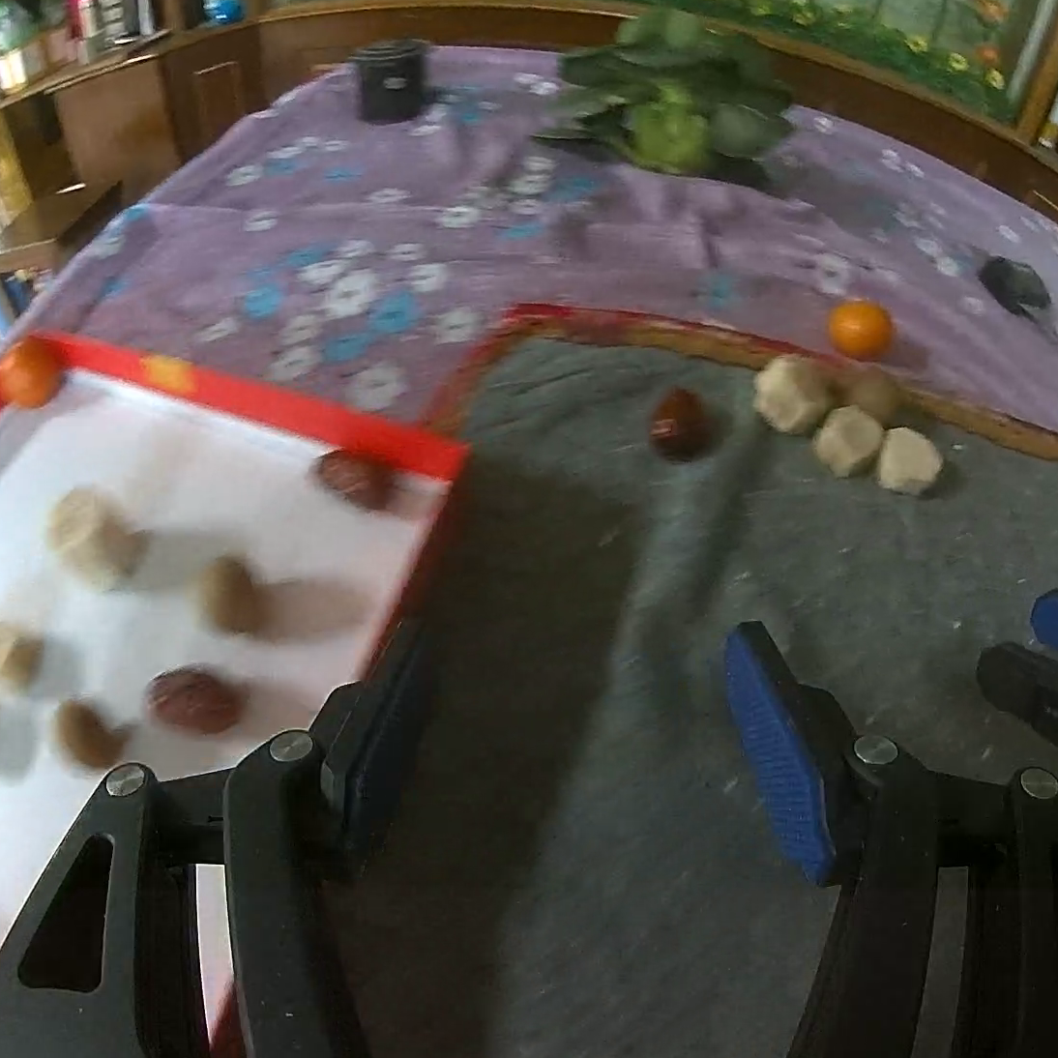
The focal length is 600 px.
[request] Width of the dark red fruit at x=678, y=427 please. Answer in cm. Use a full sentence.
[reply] The dark red fruit at x=678, y=427 measures 2.5 centimeters across.
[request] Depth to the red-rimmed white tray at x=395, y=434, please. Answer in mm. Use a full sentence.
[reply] The estimated depth of the red-rimmed white tray at x=395, y=434 from the camera is 176 millimeters.
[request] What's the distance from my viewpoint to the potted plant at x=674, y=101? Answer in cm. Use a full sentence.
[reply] The depth of the potted plant at x=674, y=101 is 31.7 centimeters.
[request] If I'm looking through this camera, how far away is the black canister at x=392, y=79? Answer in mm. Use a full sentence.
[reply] The black canister at x=392, y=79 sits 364 millimeters from the camera.
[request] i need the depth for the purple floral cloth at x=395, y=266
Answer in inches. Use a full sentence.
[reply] Seen from the camera, the purple floral cloth at x=395, y=266 lies at a depth of 10.8 inches.
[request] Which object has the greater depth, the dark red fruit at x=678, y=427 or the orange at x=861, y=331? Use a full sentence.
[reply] Between the dark red fruit at x=678, y=427 and the orange at x=861, y=331, the greater distance from the camera belongs to the orange.
